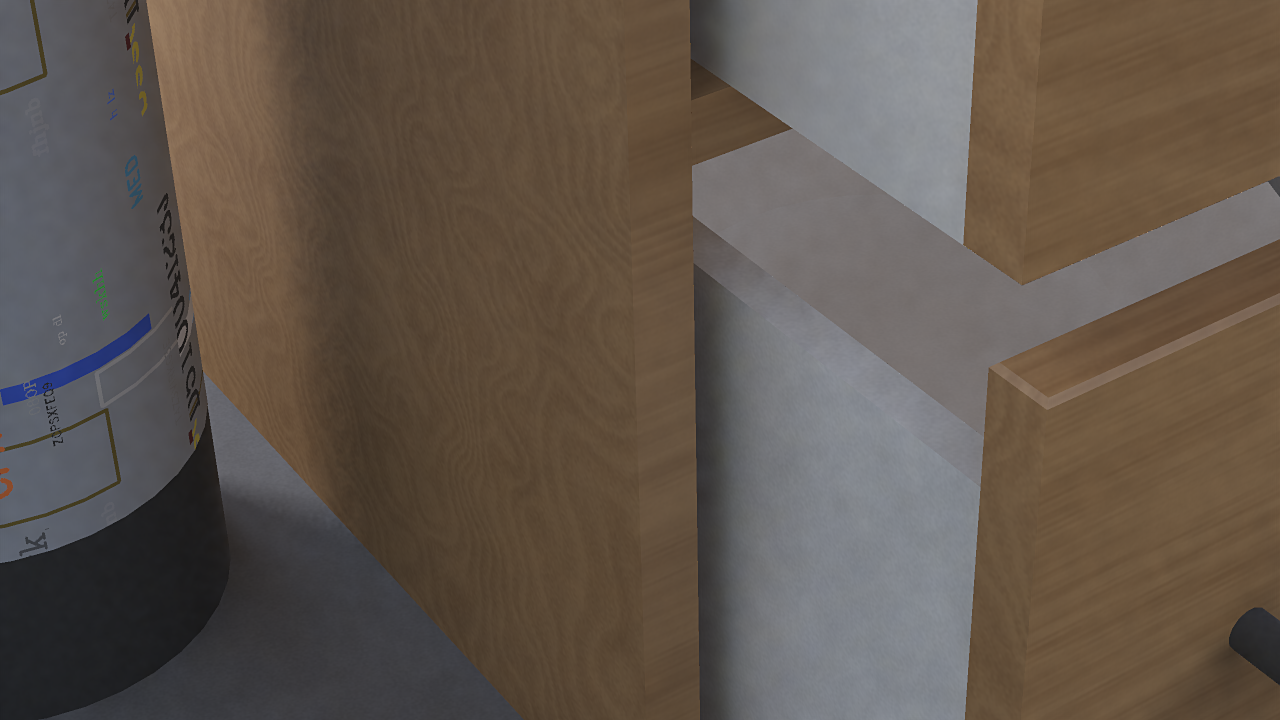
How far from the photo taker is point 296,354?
1.743 feet

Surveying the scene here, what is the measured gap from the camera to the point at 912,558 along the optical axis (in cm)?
38.5

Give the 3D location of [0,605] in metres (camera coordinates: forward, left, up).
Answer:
(0.478, 0.120, -0.046)

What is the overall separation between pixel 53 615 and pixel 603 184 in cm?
16.2

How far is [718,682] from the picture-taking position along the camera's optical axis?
458 mm

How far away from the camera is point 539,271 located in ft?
1.367

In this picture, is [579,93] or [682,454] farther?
[682,454]

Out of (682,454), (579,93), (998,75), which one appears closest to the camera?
(998,75)

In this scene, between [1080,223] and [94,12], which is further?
[94,12]

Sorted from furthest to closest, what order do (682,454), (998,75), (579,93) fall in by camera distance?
1. (682,454)
2. (579,93)
3. (998,75)

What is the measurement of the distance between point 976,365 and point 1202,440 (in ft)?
0.627

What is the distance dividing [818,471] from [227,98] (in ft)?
0.570

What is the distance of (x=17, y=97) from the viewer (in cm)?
42.5

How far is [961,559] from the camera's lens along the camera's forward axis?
1.224 feet

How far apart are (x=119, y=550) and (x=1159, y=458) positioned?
21.5 centimetres

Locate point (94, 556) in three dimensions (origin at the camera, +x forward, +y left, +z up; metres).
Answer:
(0.482, 0.103, -0.037)

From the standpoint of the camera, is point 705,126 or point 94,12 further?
point 94,12

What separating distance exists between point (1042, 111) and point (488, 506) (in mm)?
180

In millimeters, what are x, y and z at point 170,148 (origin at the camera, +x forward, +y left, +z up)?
(555, 102, 46)

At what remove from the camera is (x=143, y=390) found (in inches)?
18.71

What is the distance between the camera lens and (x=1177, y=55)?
32.9 cm

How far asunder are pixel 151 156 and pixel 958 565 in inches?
6.90

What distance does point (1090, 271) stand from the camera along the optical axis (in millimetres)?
582
